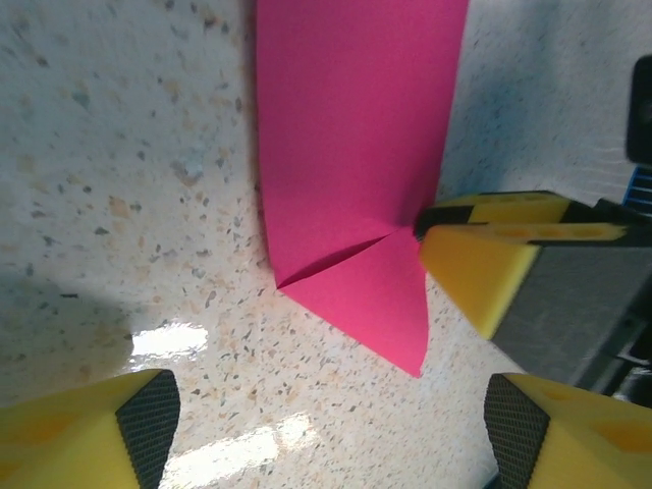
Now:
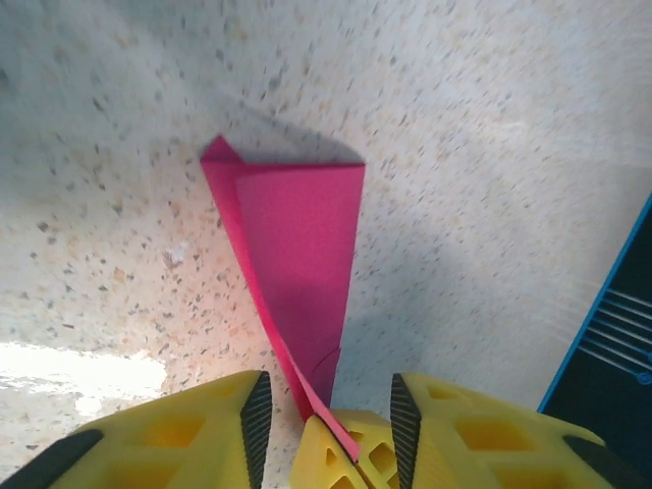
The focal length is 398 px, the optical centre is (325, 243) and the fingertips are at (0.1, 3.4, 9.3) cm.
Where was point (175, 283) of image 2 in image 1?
[202, 206]
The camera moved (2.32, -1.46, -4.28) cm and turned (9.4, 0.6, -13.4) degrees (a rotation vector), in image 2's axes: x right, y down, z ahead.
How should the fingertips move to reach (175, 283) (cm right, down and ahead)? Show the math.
Match in image 1: (202, 206)
Lens distortion: small
With the camera's turn undone = (202, 206) rotated by (-9.4, -0.6, 13.4) degrees = (203, 243)
Shift in y = 243 - 283 = -40 px
Pixels from centre = 243 - 243 = 0 px
Depth = (focal length * move down - pixels from centre * move ahead) / shift = (398 * (-1.46) - 0 * (-4.28)) / (-40) = (-581.08 - 0) / (-40) = -581.08 / (-40) = 14.5 cm
Right of the camera = (x - centre x) * depth / focal length = (175 - 325) * 14.5 / 398 = -5.5 cm
Down from the camera = (y - centre y) * depth / focal length = (283 - 243) * 14.5 / 398 = 1.5 cm
From the fingertips = (right, down, depth) - fingertips = (-5.5, 1.5, 14.5) - (0.1, 3.4, 9.3) = (-5.6, -1.9, 5.2) cm
Between the fingers? no
